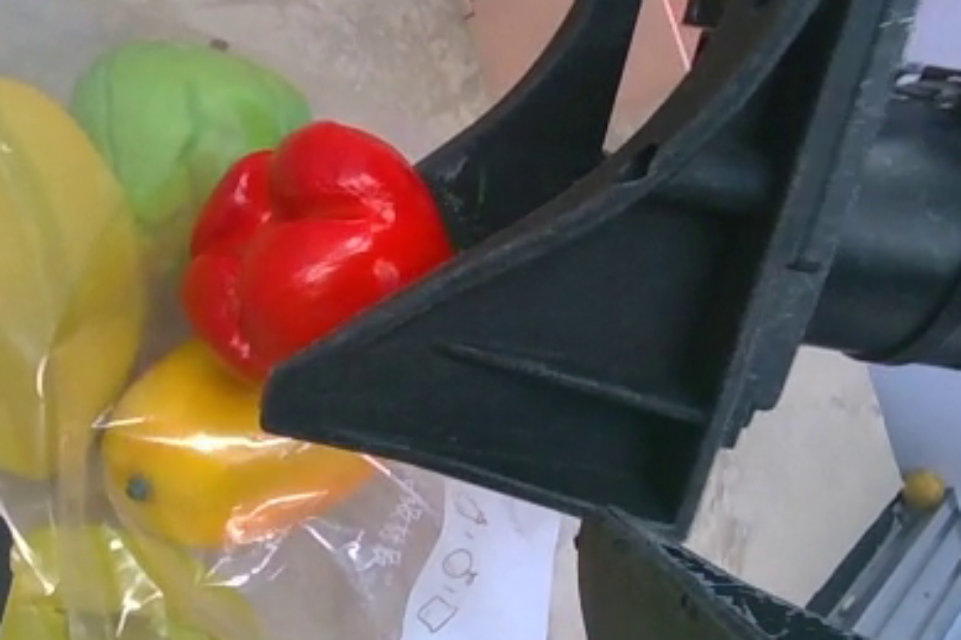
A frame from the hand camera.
For the fingertips to be even with the yellow fruit at <3, 223>, the arm must advance 0.089 m.
The red pepper at <317, 226> sits 0.074 m from the gripper's fingertips.
In the photo, the yellow fruit at <3, 223> is found to the left of the gripper.
